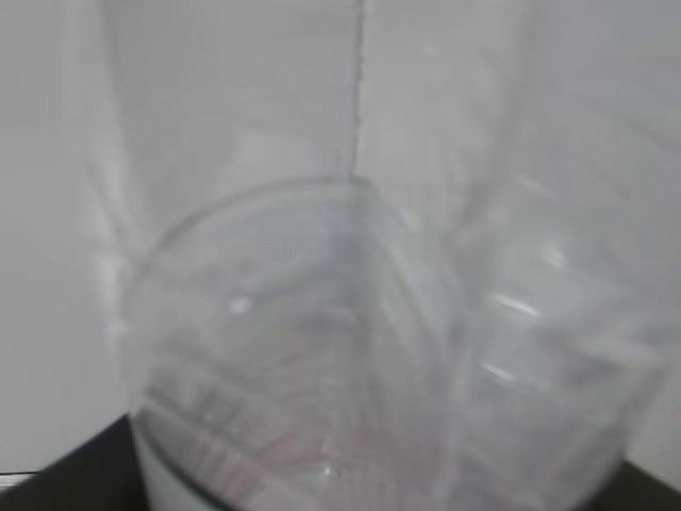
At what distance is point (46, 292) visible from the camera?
0.776ft

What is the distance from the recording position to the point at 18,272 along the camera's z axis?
234 millimetres

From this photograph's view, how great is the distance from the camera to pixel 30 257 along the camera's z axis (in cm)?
23.5

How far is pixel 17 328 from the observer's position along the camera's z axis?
0.768 feet

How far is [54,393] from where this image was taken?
0.777 ft

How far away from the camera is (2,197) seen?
0.770 ft

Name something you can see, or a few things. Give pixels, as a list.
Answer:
- blurred bottle (351,350)

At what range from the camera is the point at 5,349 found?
0.233 metres
